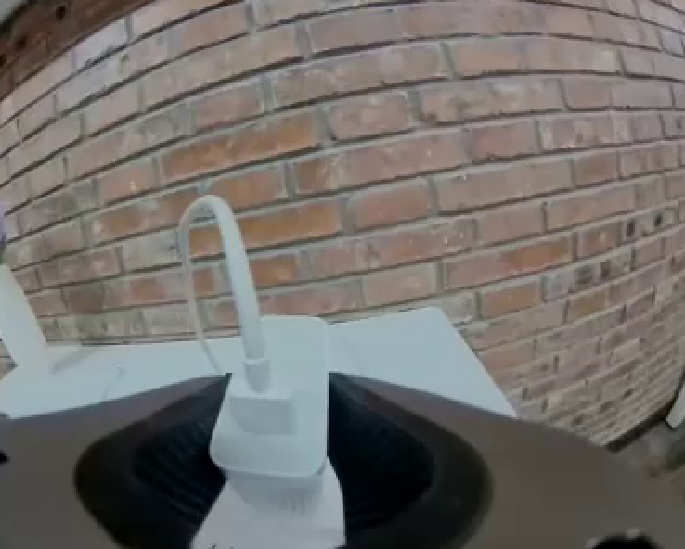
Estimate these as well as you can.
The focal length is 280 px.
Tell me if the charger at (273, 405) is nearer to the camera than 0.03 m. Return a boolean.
false
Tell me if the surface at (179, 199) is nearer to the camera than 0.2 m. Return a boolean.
false
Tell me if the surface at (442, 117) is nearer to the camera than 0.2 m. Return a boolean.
false
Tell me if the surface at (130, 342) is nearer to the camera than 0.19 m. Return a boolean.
false
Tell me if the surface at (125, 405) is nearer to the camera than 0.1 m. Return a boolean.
true
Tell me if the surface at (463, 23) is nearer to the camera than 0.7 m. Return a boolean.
true
